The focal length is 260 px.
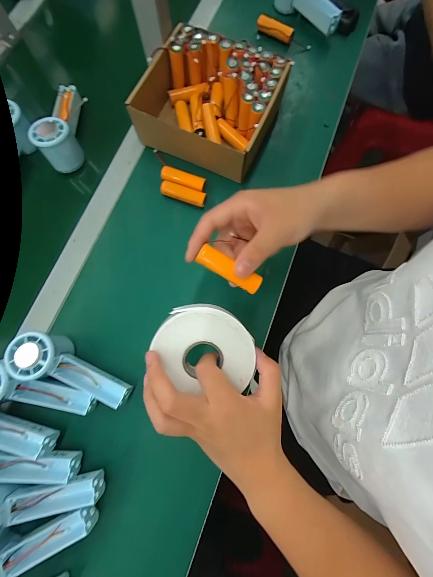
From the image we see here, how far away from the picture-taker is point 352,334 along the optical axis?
1.139 feet

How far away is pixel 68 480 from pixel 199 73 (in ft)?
2.00

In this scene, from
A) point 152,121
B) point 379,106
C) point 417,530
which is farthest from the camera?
point 379,106

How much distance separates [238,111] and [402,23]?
670mm

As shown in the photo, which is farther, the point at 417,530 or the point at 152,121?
the point at 152,121

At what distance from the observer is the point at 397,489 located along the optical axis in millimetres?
203

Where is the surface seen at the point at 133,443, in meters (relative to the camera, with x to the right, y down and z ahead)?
(-0.114, 0.215, 0.354)

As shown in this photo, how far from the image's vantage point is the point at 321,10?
1.569ft

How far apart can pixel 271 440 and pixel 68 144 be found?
49.2cm

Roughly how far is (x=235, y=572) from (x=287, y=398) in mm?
355

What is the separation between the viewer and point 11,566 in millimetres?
281

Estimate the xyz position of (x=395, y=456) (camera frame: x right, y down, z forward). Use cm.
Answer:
(14.7, 13.8, 21.0)

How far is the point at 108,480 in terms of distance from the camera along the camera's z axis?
1.074ft

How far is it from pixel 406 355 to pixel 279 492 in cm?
18.3

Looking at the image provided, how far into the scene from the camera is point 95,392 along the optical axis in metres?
0.32

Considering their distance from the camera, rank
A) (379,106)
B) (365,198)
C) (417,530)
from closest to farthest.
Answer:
1. (417,530)
2. (365,198)
3. (379,106)

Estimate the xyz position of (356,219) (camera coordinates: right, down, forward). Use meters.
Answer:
(0.165, -0.081, 0.300)

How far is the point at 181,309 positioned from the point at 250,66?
1.271ft

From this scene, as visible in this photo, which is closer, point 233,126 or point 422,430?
point 422,430

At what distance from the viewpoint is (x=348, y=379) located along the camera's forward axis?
12.43 inches

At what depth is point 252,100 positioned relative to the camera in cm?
37.4

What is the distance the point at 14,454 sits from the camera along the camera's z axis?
0.31 metres
